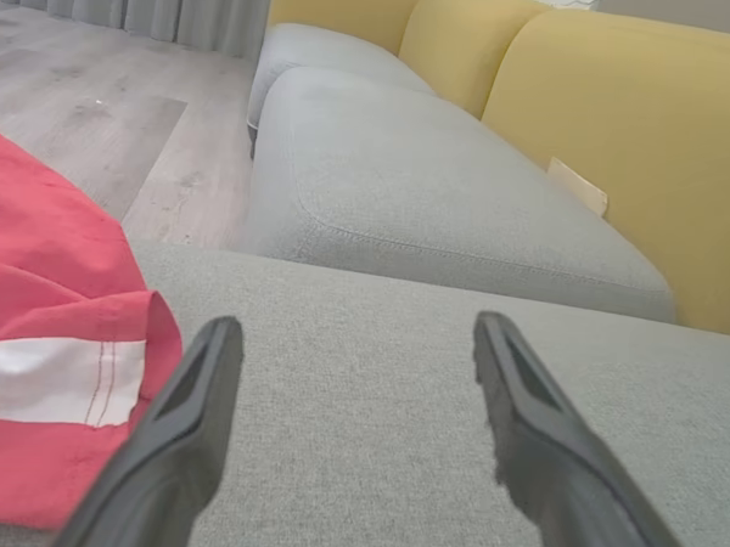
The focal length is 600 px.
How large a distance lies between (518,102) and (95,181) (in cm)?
107.7

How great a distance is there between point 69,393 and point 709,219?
0.88m

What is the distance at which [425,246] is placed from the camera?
2.343 ft

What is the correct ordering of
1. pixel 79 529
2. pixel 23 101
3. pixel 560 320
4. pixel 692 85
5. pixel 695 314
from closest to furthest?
1. pixel 79 529
2. pixel 560 320
3. pixel 695 314
4. pixel 692 85
5. pixel 23 101

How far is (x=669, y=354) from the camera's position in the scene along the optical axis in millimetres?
505

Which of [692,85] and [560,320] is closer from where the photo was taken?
[560,320]

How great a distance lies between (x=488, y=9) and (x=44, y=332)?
1.89m

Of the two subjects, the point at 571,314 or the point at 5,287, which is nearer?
the point at 5,287

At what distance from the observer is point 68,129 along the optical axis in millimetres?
1718

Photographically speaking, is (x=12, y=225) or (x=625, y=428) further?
(x=625, y=428)

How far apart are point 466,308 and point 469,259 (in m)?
0.24

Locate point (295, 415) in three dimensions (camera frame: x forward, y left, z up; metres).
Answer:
(0.306, 0.036, -0.073)

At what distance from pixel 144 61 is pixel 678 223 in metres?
2.63

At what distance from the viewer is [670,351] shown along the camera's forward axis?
51.1 centimetres

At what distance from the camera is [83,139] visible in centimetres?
167.8

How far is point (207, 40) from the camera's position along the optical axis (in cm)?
360.2

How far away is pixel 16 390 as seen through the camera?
0.23 metres

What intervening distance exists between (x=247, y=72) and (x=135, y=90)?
104.1 centimetres

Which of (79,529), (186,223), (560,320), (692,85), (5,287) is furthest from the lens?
(186,223)

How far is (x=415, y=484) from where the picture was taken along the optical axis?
11.17 inches

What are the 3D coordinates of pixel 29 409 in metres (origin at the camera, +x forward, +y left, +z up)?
(0.230, 0.132, -0.054)

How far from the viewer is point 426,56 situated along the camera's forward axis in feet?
7.60

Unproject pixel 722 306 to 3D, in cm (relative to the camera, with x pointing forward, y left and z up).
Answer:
(80.8, -48.6, -4.6)
